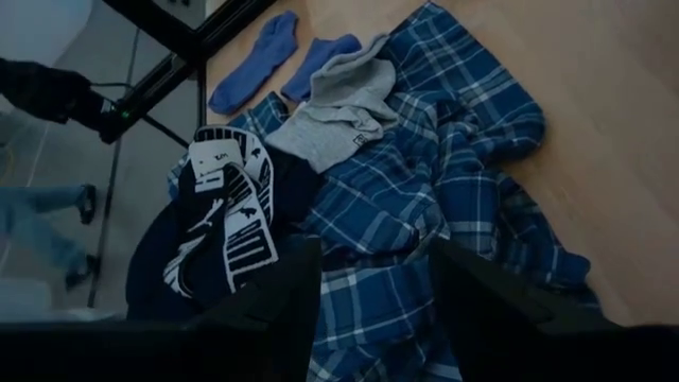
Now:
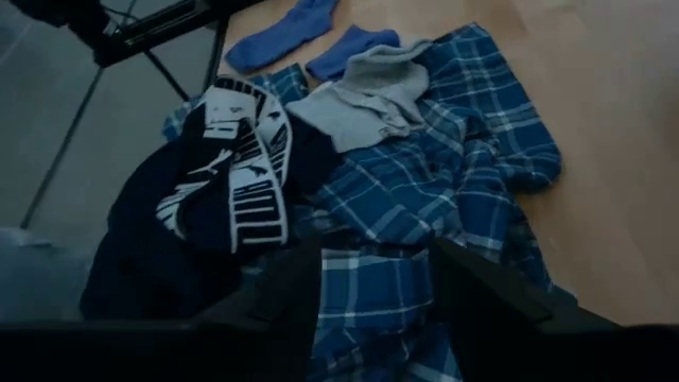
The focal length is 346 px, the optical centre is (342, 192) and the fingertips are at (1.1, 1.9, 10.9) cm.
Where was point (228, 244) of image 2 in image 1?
[229, 293]
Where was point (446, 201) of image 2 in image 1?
[424, 197]
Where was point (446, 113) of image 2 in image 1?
[416, 102]
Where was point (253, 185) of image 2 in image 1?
[244, 228]
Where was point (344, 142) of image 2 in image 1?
[321, 162]
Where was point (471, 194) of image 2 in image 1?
[450, 182]
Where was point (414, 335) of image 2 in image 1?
[426, 336]
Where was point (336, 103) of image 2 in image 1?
[310, 123]
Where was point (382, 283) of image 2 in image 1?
[381, 294]
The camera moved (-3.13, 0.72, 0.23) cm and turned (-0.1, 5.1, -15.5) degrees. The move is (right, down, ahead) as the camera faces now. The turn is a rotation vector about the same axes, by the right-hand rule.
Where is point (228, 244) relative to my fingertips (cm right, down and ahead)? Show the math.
Match in image 1: (229, 293)
Lens distortion: small
With the camera's turn undone = (229, 293) rotated by (0.1, -5.1, 15.5) degrees = (170, 257)
Parallax in x = 170 - 228 = -58 px
Pixels from centre = 170 - 342 = -172 px
Depth = (focal length × move right - pixels from centre × move ahead) / parallax = (346 × (-3.13) - (-172) × 0.23) / (-58) = (-1082.98 - (-39.56)) / (-58) = -1043.42 / (-58) = 18.0 cm
Right of the camera = (x - centre x) × depth / focal length = (228 - 342) × 18.0 / 346 = -5.9 cm
Down from the camera = (y - centre y) × depth / focal length = (244 - 192) × 18.0 / 346 = 2.7 cm
Offset = (right, down, depth) - fingertips = (-5.9, 2.7, 18.0) - (1.1, 1.9, 10.9) = (-7.0, 0.8, 7.1) cm
Would closing now pinch that exact spot? no
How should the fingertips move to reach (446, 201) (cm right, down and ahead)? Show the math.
Match in image 1: (424, 197)
Lens distortion: small
With the camera's turn undone = (424, 197) rotated by (0.1, -5.1, 15.5) degrees = (388, 214)
Parallax in x = 388 - 446 = -58 px
Pixels from centre = 388 - 342 = 46 px
Depth = (focal length × move right - pixels from centre × move ahead) / parallax = (346 × (-3.13) - 46 × 0.23) / (-58) = (-1082.98 - 10.58) / (-58) = -1093.56 / (-58) = 18.9 cm
Right of the camera = (x - centre x) × depth / focal length = (446 - 342) × 18.9 / 346 = 5.7 cm
Down from the camera = (y - centre y) × depth / focal length = (201 - 192) × 18.9 / 346 = 0.5 cm
Offset = (right, down, depth) - fingertips = (5.7, 0.5, 18.9) - (1.1, 1.9, 10.9) = (4.6, -1.4, 8.0) cm
Would closing now pinch that exact spot? no
